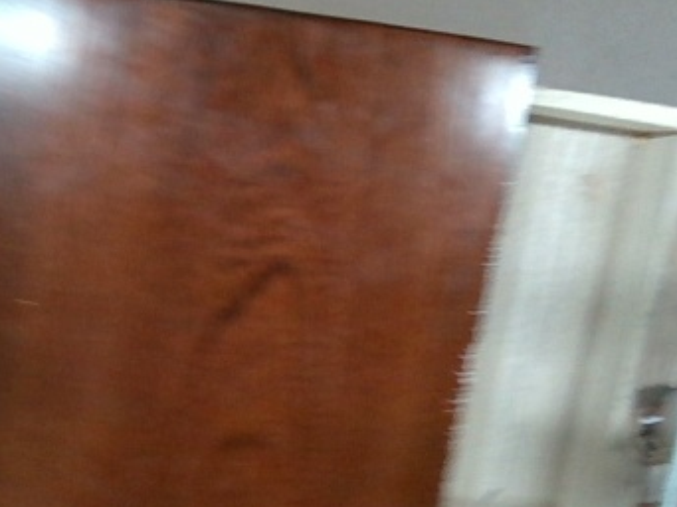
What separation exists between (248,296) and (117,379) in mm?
77

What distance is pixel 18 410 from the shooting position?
36.3 cm

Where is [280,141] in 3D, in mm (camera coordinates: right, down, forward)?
(-28, -51, 358)

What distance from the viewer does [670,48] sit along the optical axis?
58.8 cm

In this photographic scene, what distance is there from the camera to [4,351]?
1.176 ft

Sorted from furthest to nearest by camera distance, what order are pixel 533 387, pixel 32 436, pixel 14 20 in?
pixel 533 387 > pixel 32 436 > pixel 14 20

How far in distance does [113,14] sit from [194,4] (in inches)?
1.46

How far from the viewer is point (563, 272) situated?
473 millimetres

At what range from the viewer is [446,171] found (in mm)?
367

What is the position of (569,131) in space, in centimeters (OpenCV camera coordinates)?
(13.0, -6.9, 46.1)

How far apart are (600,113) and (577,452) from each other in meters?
0.205

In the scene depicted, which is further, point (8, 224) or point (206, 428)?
point (206, 428)

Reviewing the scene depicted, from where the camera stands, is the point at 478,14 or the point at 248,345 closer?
the point at 248,345

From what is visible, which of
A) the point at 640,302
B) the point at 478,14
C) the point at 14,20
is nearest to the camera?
the point at 14,20

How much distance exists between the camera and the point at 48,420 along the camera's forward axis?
1.198 feet

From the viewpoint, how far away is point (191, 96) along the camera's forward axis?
351 mm

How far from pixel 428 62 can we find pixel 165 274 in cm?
15.6

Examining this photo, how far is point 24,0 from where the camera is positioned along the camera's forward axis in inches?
13.28

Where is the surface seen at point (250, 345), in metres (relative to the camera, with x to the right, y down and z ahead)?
(-0.043, 0.045, 0.370)

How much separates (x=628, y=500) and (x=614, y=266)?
13.2cm

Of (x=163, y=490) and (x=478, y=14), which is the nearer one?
(x=163, y=490)

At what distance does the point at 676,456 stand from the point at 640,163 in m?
0.164

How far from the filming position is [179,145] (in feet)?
1.159
